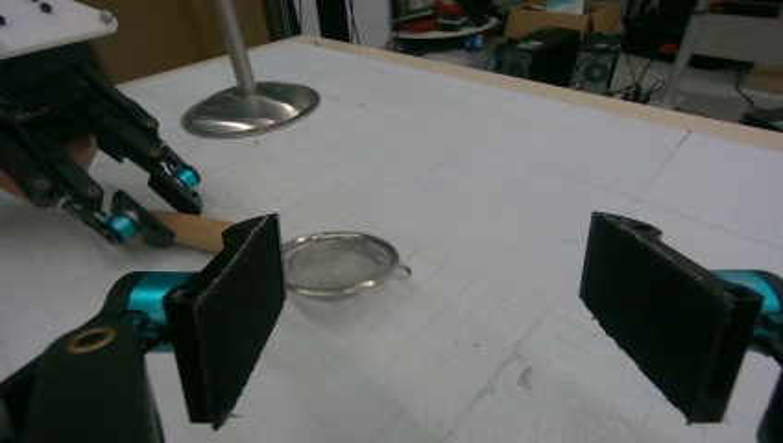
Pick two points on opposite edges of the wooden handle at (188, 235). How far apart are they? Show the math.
True size: about 1.8 cm
Edges: (186, 246), (192, 217)
Size in pixels = sqrt((192 - 186)^2 + (246 - 217)^2) = 30 px
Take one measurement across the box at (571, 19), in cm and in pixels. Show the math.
True size: about 68.5 cm
Edges: (508, 19), (621, 19)
Size in pixels = 621 - 508 = 113 px
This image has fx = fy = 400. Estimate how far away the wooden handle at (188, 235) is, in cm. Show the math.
Distance = focal length * true size / size in pixels = 400 * 1.8 / 30 = 24.0 cm
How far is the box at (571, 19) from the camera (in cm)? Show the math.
Distance = focal length * true size / size in pixels = 400 * 68.5 / 113 = 242.5 cm
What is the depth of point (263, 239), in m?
0.086
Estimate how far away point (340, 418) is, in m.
0.163
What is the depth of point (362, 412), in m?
0.164
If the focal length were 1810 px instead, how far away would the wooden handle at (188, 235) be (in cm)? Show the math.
Distance = focal length * true size / size in pixels = 1810 * 1.8 / 30 = 108.6 cm
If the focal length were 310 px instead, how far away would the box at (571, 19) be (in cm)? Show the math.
Distance = focal length * true size / size in pixels = 310 * 68.5 / 113 = 187.9 cm
